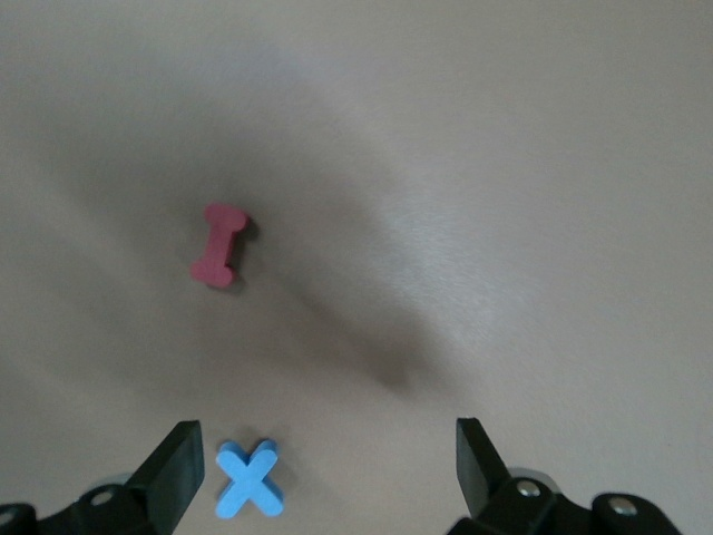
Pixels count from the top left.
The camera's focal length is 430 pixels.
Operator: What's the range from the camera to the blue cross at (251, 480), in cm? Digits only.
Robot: 18.6
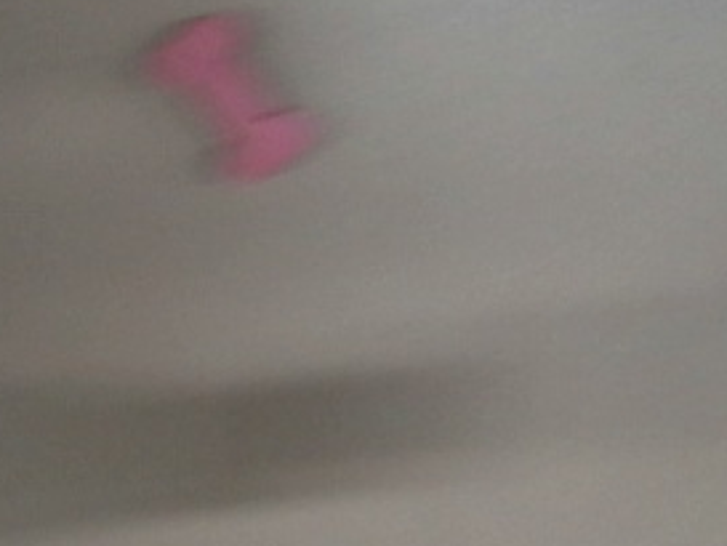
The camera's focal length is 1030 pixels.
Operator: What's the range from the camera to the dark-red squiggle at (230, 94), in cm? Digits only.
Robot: 20.1
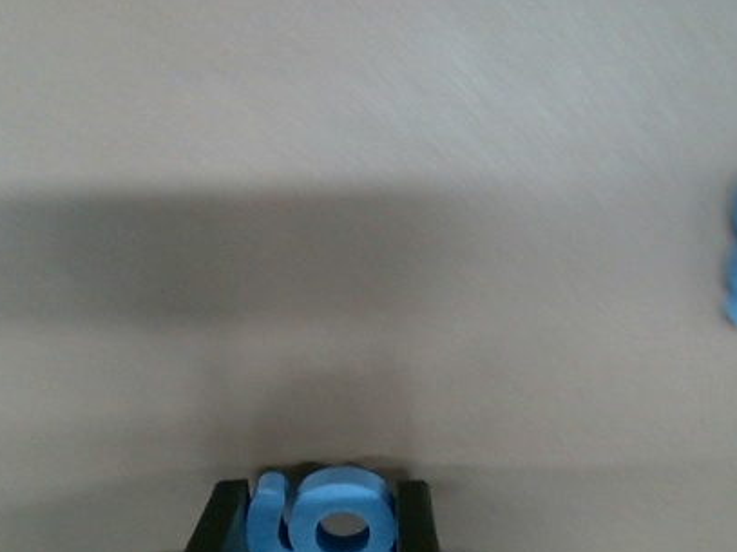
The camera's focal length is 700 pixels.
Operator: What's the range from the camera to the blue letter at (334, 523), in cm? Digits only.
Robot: 15.7
